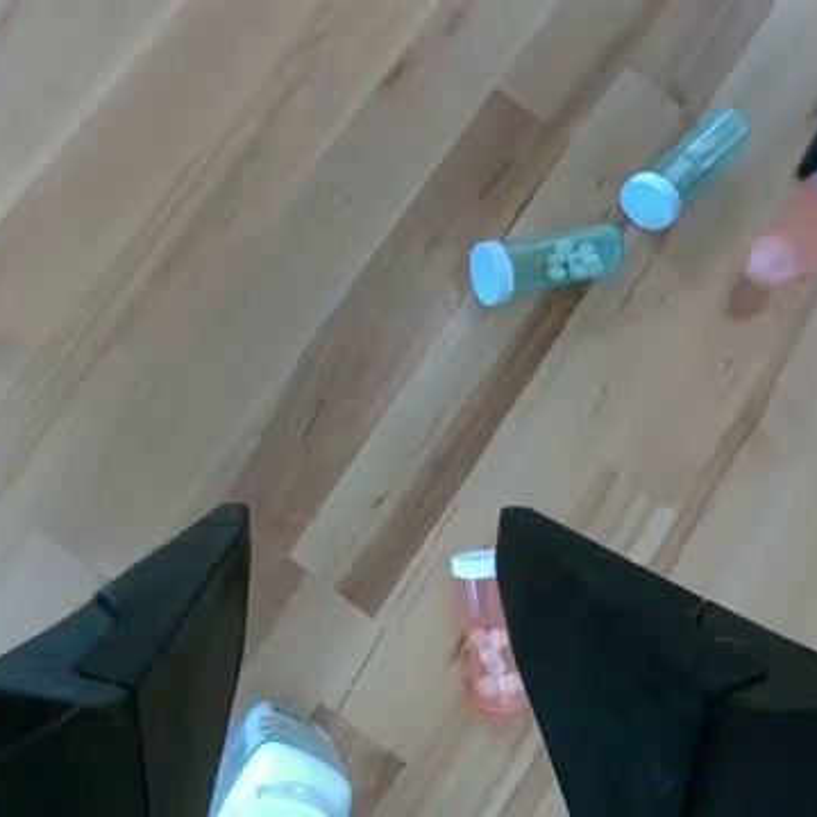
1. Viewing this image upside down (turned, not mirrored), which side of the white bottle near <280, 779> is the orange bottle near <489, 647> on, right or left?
left
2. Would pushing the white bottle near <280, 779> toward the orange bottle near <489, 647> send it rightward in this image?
yes
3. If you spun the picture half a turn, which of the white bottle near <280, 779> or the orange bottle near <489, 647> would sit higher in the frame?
the white bottle
